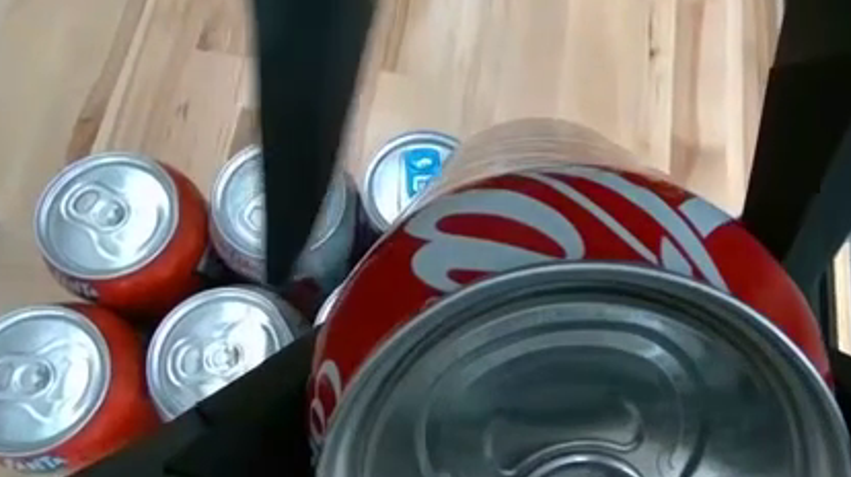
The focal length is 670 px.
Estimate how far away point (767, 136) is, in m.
0.13
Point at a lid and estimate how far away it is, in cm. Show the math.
Pixel: (588, 430)
Opposite edges: (329, 432), (843, 432)
Apparent size = 843 - 329 = 514 px
Real size ~ 5.2 cm
Distance = focal length * real size / apparent size = 670 * 5.2 / 514 = 6.8 cm
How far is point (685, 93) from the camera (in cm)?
51.9
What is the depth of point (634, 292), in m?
0.07
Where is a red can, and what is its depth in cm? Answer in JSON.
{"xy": [543, 196], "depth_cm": 7.6}
